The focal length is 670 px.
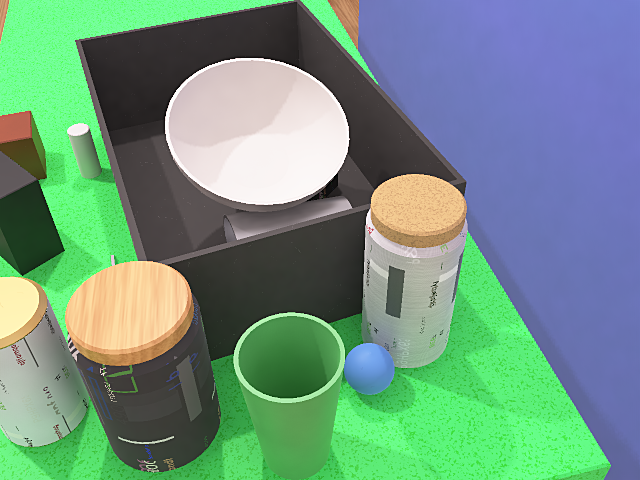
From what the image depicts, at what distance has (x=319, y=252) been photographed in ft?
1.729

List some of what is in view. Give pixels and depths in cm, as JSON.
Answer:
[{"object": "ball", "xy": [369, 368], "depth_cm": 51.0}]

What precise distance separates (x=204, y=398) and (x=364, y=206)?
184 millimetres

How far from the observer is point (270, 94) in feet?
2.158

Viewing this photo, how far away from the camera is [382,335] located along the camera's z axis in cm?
52.9

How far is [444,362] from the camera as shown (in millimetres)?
557

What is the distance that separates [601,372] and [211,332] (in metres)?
0.657

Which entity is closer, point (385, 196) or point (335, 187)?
point (385, 196)

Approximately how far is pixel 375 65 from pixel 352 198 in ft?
3.785

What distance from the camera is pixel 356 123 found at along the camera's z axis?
718mm

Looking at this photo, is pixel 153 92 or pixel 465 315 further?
pixel 153 92

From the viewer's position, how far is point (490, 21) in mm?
1106

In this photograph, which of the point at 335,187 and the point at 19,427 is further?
the point at 335,187

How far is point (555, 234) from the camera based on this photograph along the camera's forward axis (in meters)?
1.021

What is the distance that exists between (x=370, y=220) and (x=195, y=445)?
0.203 metres

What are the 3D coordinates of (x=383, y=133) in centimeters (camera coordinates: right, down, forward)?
(6.2, -10.4, 65.7)

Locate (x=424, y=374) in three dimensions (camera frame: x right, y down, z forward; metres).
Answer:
(0.085, 0.109, 0.548)

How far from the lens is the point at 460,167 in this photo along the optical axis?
4.387 feet
